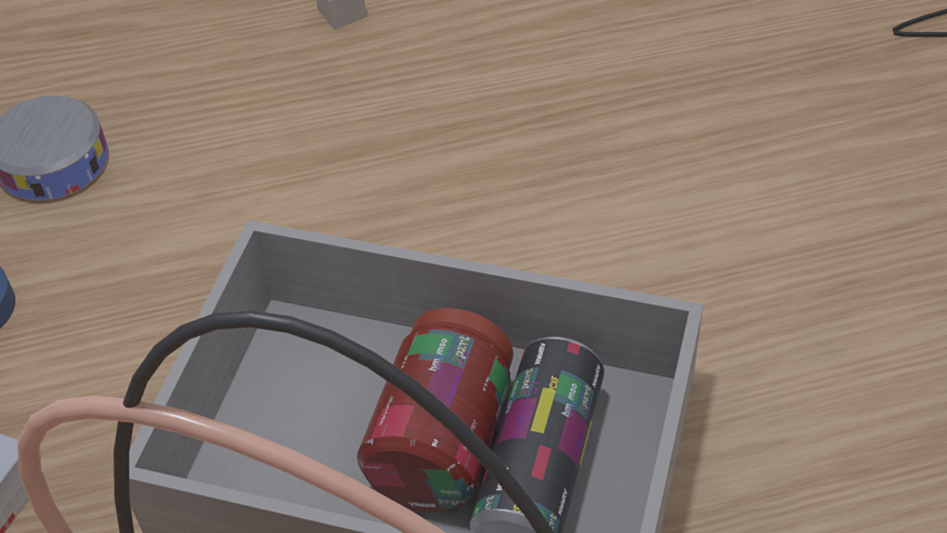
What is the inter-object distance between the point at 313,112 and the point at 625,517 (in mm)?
426

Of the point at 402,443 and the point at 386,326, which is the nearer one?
the point at 402,443

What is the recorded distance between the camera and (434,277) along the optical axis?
0.870 metres

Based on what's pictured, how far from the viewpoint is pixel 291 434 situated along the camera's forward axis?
2.843 ft

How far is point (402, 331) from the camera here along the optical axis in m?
0.916

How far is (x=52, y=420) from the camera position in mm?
524

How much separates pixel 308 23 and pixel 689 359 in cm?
49.7

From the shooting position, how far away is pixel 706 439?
0.854 metres

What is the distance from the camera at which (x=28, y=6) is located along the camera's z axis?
116.5 centimetres

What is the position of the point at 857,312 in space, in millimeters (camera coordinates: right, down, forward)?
(259, 31, 915)

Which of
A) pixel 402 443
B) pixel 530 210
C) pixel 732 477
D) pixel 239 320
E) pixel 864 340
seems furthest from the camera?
pixel 530 210

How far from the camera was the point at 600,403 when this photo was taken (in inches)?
34.33

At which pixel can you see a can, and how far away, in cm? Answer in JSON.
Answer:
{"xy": [50, 147], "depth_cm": 100.0}

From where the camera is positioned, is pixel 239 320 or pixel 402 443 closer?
pixel 239 320

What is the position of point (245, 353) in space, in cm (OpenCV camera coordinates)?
(-15.3, 5.8, 90.9)

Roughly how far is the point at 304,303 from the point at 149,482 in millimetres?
204

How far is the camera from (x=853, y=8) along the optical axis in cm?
111.8

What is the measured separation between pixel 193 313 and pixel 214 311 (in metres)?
0.100
